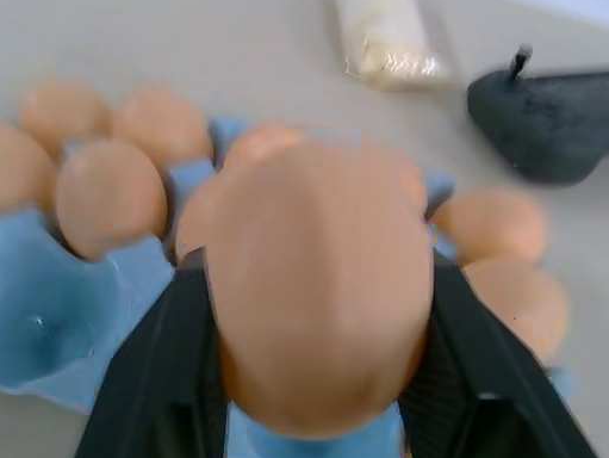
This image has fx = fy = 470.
Query: Tell me how far into the scene the loose egg seen at column 314, row 285 sits, measured from the camera. Answer in centimeters. Number only.
Result: 6.1
Query: From the camera, how far is the spot at pixel column 260, row 316 in centimeters? Number only.
Result: 6.2
Query: The spot at pixel column 350, row 169 — depth in centimeters? Number only.
Result: 6.9
Query: Please tell me the depth of the spot at pixel column 391, row 215 as seen from the camera. Answer in centimeters. Number only.
Result: 6.8
